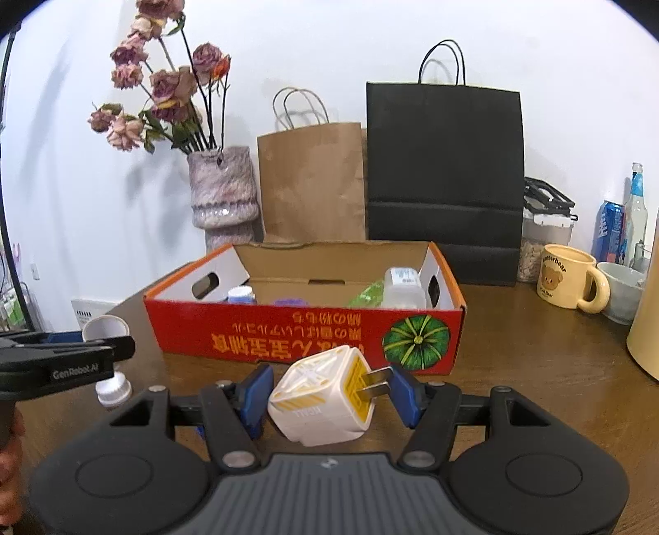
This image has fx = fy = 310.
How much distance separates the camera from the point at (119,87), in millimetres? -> 384 mm
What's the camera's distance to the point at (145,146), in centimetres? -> 43.8 cm
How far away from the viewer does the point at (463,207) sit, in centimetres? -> 42.5 cm
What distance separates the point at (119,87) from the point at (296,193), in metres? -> 0.446 m
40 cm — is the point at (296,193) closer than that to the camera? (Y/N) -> N
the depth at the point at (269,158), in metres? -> 0.529 m
